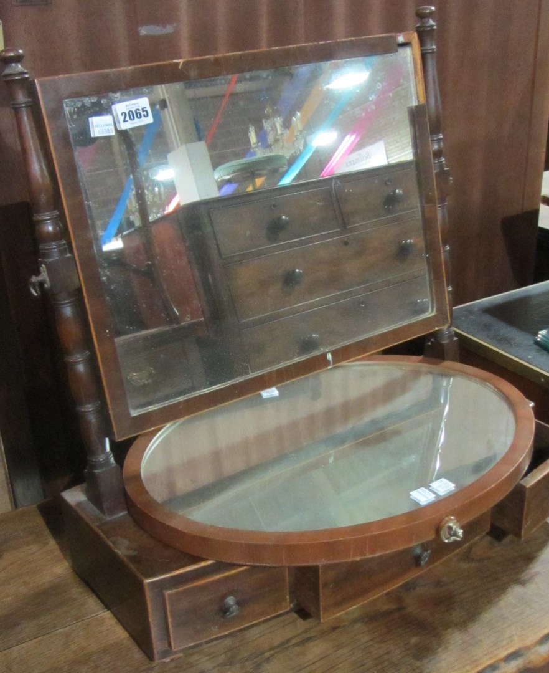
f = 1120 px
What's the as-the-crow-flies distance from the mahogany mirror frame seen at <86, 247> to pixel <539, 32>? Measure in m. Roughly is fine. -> 1.0 m.
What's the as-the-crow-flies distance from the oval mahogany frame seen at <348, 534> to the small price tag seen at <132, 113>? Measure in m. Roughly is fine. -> 0.6 m.
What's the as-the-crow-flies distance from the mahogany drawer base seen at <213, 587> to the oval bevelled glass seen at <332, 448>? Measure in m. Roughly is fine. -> 0.3 m.
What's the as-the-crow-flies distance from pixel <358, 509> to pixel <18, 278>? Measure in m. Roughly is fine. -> 0.6 m.
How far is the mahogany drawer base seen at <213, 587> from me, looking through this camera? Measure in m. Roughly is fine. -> 1.3 m.
